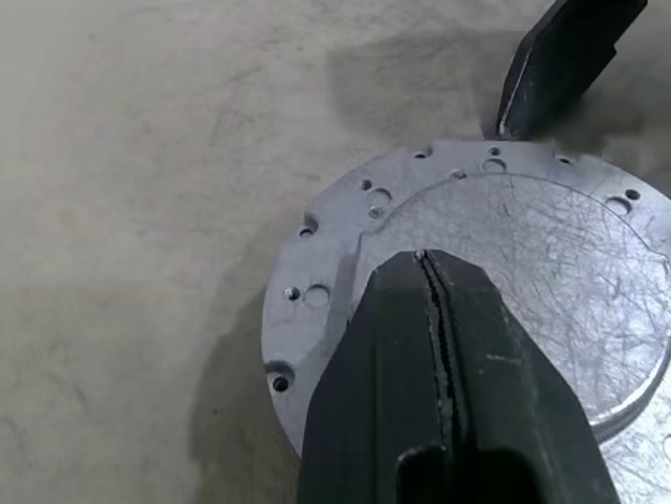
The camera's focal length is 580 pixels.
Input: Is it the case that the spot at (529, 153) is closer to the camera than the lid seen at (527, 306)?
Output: no
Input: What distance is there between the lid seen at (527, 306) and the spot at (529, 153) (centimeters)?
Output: 4 cm
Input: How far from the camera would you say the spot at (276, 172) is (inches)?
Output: 7 in
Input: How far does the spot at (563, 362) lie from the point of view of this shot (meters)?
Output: 0.09 m
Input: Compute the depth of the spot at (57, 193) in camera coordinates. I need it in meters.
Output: 0.17 m
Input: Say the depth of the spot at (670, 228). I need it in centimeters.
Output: 11 cm
